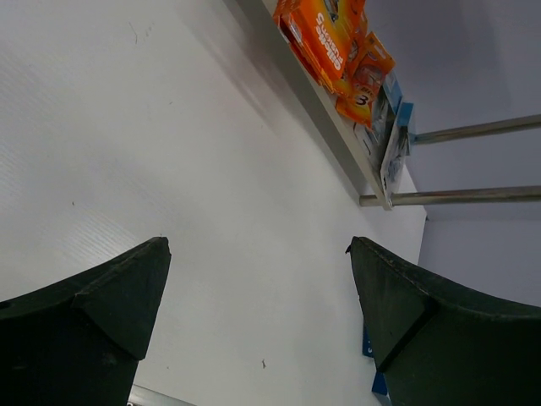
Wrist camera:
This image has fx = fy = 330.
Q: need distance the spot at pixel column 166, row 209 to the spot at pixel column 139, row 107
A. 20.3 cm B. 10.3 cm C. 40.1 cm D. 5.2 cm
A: B.
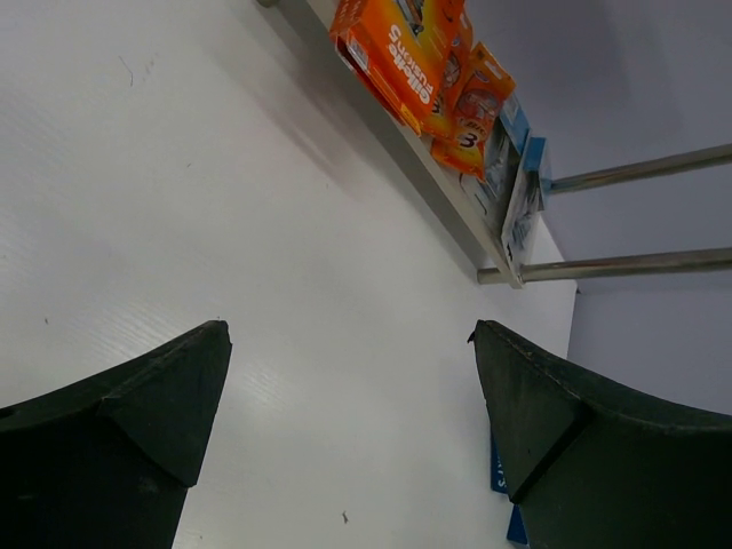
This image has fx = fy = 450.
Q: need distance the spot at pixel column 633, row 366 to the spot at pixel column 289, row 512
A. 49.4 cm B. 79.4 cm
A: B.
